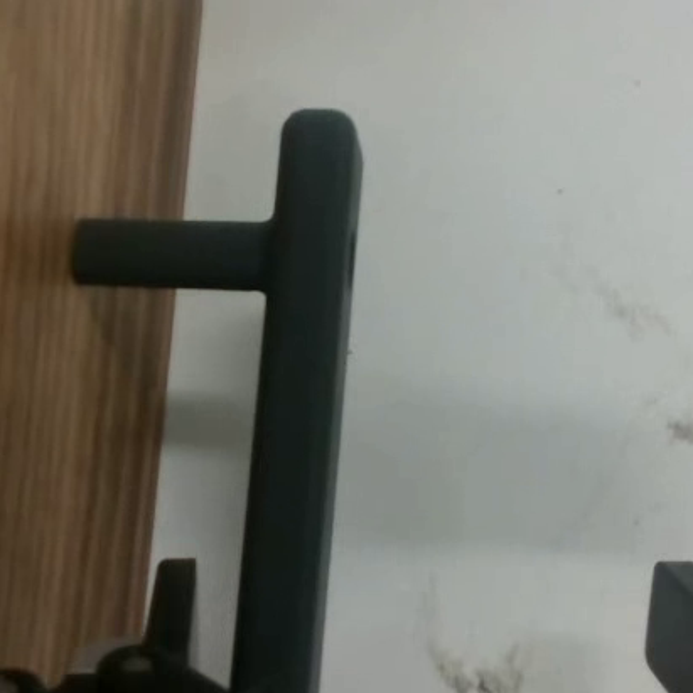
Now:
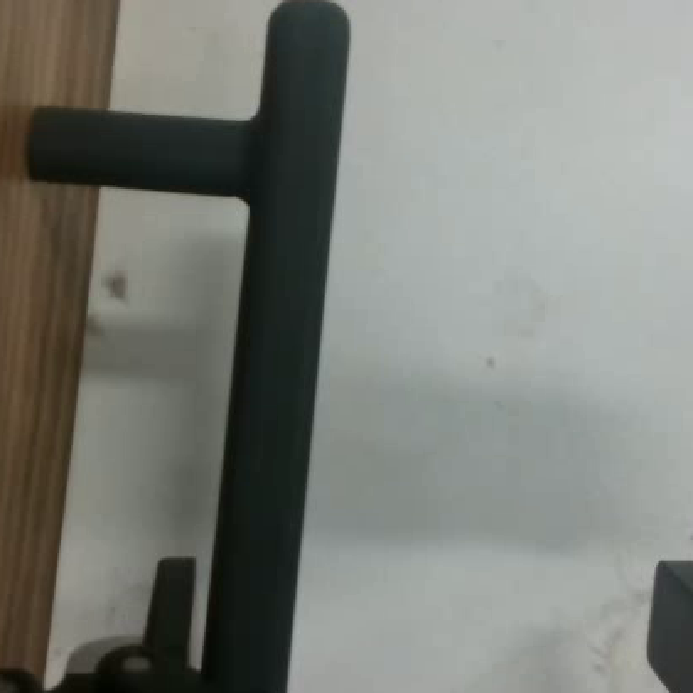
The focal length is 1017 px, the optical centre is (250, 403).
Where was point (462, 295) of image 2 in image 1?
out of view
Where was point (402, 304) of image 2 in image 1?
out of view
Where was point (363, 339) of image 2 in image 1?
out of view
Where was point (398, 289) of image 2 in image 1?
out of view
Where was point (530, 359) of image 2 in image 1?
out of view
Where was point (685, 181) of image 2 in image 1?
out of view
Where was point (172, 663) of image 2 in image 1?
on the gripper
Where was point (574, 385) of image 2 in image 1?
out of view
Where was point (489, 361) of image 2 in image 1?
out of view
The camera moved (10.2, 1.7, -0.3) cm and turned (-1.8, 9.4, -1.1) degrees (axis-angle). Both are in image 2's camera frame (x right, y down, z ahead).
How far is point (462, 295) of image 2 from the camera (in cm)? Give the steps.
Same point in image 1: out of view, so can't triangulate
Estimated depth ≈ 24.6 cm
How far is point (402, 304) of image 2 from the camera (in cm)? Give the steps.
Same point in image 1: out of view, so can't triangulate
Estimated depth ≈ 24.7 cm
